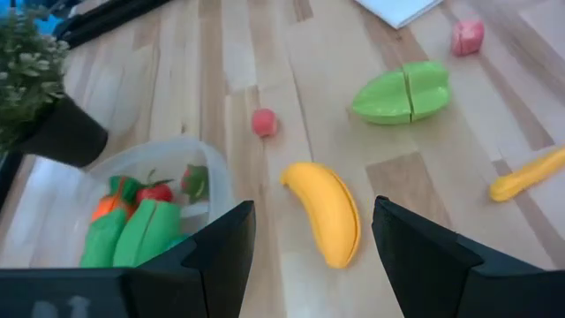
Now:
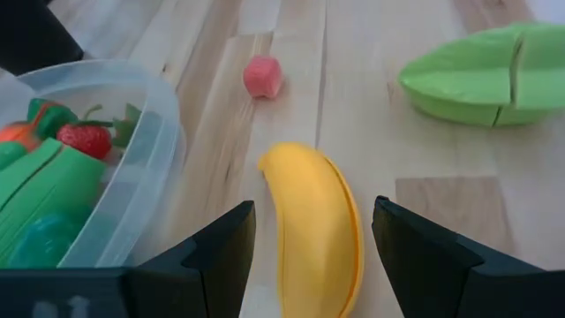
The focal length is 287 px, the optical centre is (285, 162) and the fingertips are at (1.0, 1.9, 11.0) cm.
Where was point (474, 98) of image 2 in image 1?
[395, 112]
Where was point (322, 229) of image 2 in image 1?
[334, 213]
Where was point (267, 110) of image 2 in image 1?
[272, 144]
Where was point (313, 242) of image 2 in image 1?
[330, 221]
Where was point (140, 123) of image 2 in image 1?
[210, 175]
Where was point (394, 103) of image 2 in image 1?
[352, 120]
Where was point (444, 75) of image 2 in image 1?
[375, 102]
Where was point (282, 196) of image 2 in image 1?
[306, 195]
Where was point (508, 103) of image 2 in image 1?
[412, 112]
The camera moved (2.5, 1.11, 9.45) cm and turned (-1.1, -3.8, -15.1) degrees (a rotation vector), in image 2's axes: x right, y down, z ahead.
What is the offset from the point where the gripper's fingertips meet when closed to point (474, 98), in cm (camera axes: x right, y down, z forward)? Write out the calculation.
Same point in image 1: (395, 112)
Lens distortion: small
With the camera's turn undone = (395, 112) rotated by (1.1, 3.8, 15.1) degrees = (428, 139)
Disparity in x = 428 - 474 = -46 px
Pixels from centre = 428 - 285 = 143 px
Depth = (focal length × move right - pixels from centre × move ahead) / disparity = (287 × 2.5 - 143 × 9.45) / (-46) = (717.5 - 1351.35) / (-46) = -633.85 / (-46) = 13.8 cm
Right of the camera = (x - centre x) × depth / focal length = (474 - 285) × 13.8 / 287 = 9.1 cm
Down from the camera = (y - centre y) × depth / focal length = (98 - 162) × 13.8 / 287 = -3.1 cm
Offset = (right, down, depth) - fingertips = (9.1, -3.1, 13.8) - (1.0, 1.9, 11.0) = (8.1, -5.0, 2.8) cm
Would the fingertips close on that exact spot? no
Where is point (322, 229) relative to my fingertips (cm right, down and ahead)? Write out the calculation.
Same point in image 1: (334, 213)
Lens distortion: small
With the camera's turn undone = (334, 213) rotated by (1.1, 3.8, 15.1) degrees = (339, 222)
Disparity in x = 339 - 322 = 17 px
Pixels from centre = 339 - 285 = 54 px
Depth = (focal length × move right - pixels from centre × move ahead) / disparity = (287 × 2.5 - 54 × 9.45) / 17 = (717.5 - 510.3) / 17 = 207.2 / 17 = 12.2 cm
Right of the camera = (x - centre x) × depth / focal length = (322 - 285) × 12.2 / 287 = 1.6 cm
Down from the camera = (y - centre y) × depth / focal length = (229 - 162) × 12.2 / 287 = 2.8 cm
Offset = (right, down, depth) - fingertips = (1.6, 2.8, 12.2) - (1.0, 1.9, 11.0) = (0.6, 0.9, 1.2) cm
Would the fingertips close on that exact spot? maybe
